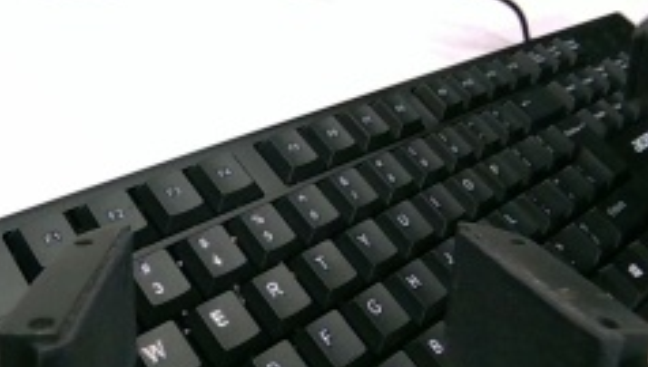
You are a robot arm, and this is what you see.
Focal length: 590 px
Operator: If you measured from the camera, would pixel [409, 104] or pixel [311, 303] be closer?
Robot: Pixel [311, 303].
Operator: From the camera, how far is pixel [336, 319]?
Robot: 162 millimeters.
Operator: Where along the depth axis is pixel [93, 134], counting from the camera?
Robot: 201 millimeters.
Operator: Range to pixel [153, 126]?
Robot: 215 millimeters.
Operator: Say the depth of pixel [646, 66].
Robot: 189 millimeters.
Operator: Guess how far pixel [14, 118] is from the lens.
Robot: 192 millimeters.
